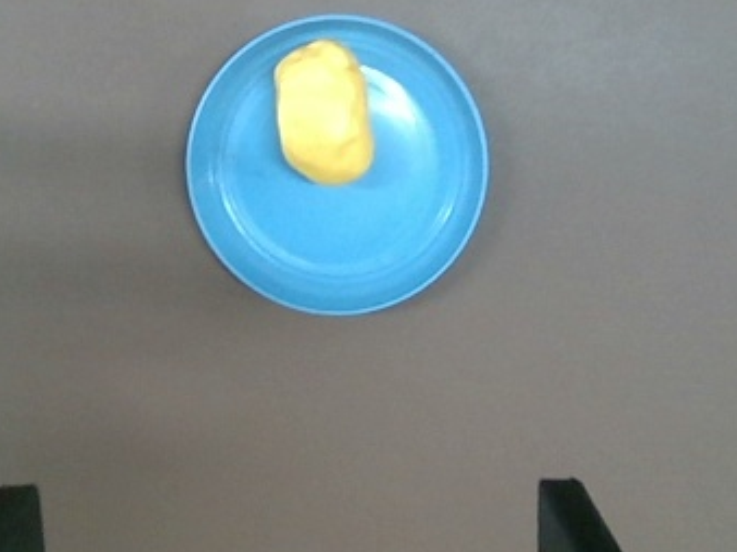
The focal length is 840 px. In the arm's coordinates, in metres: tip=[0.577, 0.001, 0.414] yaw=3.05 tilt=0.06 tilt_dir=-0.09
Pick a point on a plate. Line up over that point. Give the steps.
Plate: pixel (357, 246)
Going straight down, the gripper lands at: (363, 209)
Offset right in the picture ≈ -0.005 m
Offset up in the picture ≈ -0.026 m
Picture right, in the arm's axes = (cos(yaw), sin(yaw)) = (cos(3.05), sin(3.05)) = (-0.996, 0.091)
Picture up, in the arm's axes = (-sin(yaw), cos(yaw)) = (-0.091, -0.996)
Move = offset right × picture right + offset up × picture up = -0.005 × (-0.996, 0.091) + (-0.026) × (-0.091, -0.996) = (0.007, 0.025) m
Target = tip + move = (0.577, 0.001) + (0.007, 0.025) = (0.584, 0.026) m
Distance to move = √(0.007² + 0.025²) = 0.026 m
Lined up to begin with (within 0.02 m)? 0.026 ≥ 0.02, so no
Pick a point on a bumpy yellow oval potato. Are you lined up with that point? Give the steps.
Bumpy yellow oval potato: pixel (325, 111)
Going straight down, the gripper lands at: (363, 209)
Offset right in the picture ≈ -0.021 m
Offset up in the picture ≈ 0.066 m
Picture right, in the arm's axes = (cos(yaw), sin(yaw)) = (cos(3.05), sin(3.05)) = (-0.996, 0.091)
Picture up, in the arm's axes = (-sin(yaw), cos(yaw)) = (-0.091, -0.996)
Move = offset right × picture right + offset up × picture up = -0.021 × (-0.996, 0.091) + 0.066 × (-0.091, -0.996) = (0.015, -0.068) m
Target = tip + move = (0.577, 0.001) + (0.015, -0.068) = (0.592, -0.067) m
Distance to move = √(0.015² + (-0.068)²) = 0.070 m
Lined up (within 0.02 m)? 0.070 ≥ 0.02, so no
